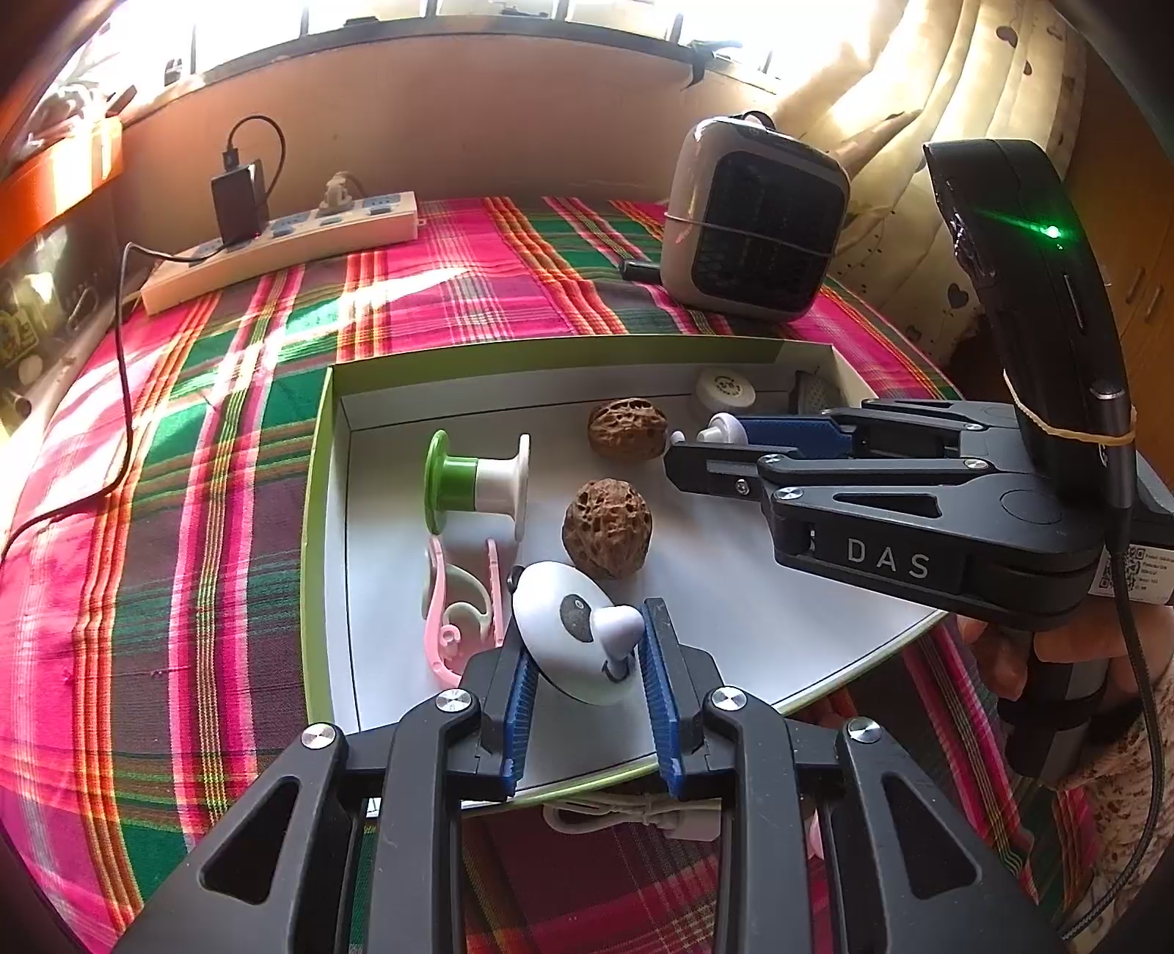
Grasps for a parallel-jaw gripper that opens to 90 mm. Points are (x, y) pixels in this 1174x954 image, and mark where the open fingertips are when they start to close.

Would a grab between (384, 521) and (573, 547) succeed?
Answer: Yes

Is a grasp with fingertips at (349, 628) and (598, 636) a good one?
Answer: No

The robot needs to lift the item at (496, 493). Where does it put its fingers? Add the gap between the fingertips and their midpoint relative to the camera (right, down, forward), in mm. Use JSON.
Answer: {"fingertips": [[386, 556], [566, 531]], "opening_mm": 60, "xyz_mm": [-35, 15, 140]}

